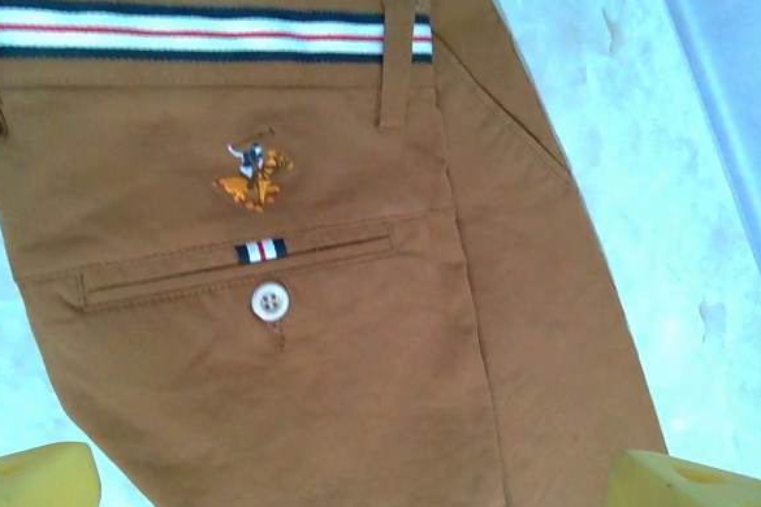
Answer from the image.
Measured against the claw, the embroidered logo at pixel (x=251, y=189) lies left.
Going by the hand-eye camera, the hand must shift toward the embroidered logo at pixel (x=251, y=189) up.
The straight-line distance between the gripper tips and the pale button is 11.2 cm.
Along where the gripper points, the separation between its tips and the embroidered logo at pixel (x=251, y=189) is 12.4 cm.
